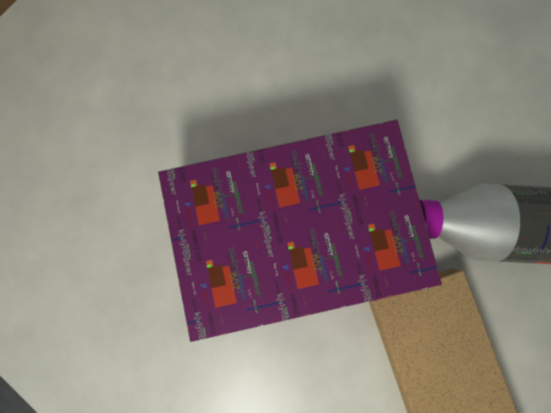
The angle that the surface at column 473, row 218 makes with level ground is 30°.
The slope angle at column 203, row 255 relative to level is 0°.
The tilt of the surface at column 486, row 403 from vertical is 90°.
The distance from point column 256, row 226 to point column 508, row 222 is 17.5 centimetres.
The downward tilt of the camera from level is 84°.
